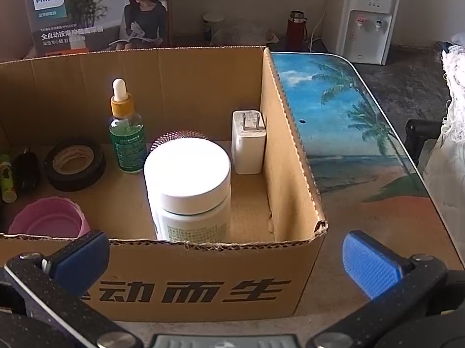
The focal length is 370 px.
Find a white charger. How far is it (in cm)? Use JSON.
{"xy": [249, 141], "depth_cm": 35.6}
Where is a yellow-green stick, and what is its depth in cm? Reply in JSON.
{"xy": [6, 177], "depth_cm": 35.3}
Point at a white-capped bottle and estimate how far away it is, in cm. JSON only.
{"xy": [190, 186], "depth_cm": 21.5}
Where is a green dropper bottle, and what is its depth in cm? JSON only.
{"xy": [124, 132], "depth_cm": 35.1}
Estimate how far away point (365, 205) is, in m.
0.355
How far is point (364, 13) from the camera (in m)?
1.469
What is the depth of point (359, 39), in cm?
155.8
